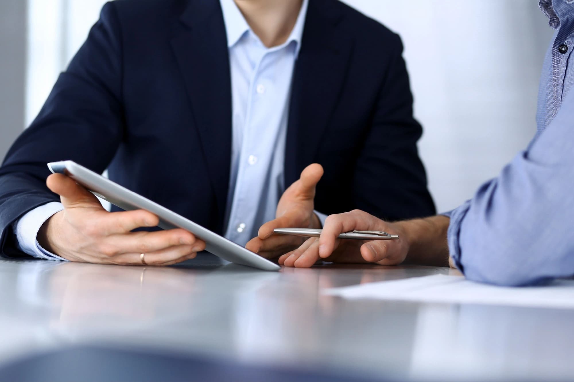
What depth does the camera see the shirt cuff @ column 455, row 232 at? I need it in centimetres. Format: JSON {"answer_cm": 76.7}
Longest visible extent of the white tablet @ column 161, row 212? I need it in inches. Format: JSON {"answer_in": 9.0}
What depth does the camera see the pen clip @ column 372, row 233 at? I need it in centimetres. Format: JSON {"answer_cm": 84.5}
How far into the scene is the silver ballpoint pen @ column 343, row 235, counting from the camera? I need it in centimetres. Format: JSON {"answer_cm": 84.7}
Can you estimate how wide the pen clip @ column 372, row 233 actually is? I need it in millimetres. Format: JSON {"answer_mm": 4}
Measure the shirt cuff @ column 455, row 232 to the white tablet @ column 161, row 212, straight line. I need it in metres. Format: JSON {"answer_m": 0.275}
